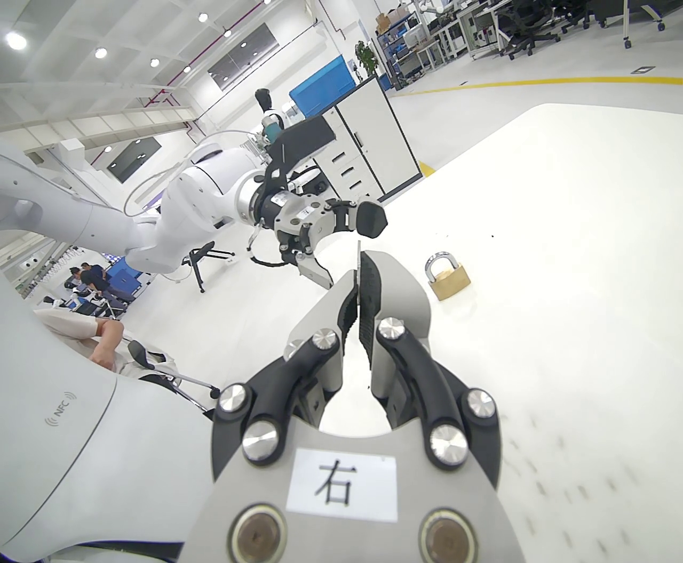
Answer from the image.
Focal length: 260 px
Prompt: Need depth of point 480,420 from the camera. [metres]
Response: About 0.06 m from the camera.

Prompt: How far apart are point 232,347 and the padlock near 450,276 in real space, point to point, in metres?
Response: It comes to 2.07 m.

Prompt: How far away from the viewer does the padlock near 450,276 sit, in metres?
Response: Around 0.30 m.

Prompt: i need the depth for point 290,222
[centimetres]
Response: Point 290,222 sits about 30 cm away.

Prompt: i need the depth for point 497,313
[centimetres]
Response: Around 26 cm.

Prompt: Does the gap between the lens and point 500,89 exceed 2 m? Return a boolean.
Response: True

